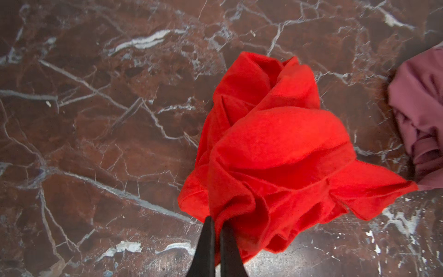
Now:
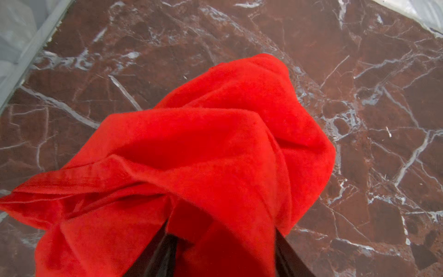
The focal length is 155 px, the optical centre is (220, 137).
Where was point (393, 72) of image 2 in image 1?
out of view
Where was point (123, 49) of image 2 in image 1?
[42, 38]
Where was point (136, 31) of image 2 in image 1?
[47, 22]
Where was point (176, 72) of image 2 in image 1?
[89, 42]
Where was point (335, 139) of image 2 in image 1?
[217, 50]
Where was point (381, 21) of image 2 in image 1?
out of view
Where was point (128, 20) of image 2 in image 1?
[38, 16]
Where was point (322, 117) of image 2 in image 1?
[205, 38]
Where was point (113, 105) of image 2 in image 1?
[49, 79]
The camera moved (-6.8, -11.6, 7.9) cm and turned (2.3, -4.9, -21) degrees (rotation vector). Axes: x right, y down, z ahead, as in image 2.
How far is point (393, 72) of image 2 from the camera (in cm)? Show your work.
Match in image 1: out of view, so can't triangulate
Estimated depth: about 19.6 cm
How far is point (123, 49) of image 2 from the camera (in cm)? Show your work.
Match in image 1: (42, 38)
Lens distortion: small, but non-square pixels can throw off triangulation
Estimated depth: about 17.5 cm
